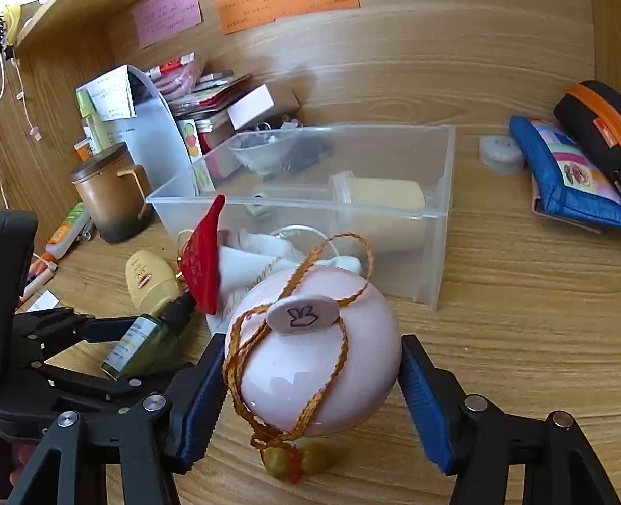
depth to the point at (x=347, y=113):
416 millimeters
farther object (the point at (x=174, y=185) | the point at (x=274, y=216)):
the point at (x=174, y=185)
the point at (x=520, y=140) depth estimate:
291 millimeters
distance camera to the point at (x=431, y=440):
69 millimeters
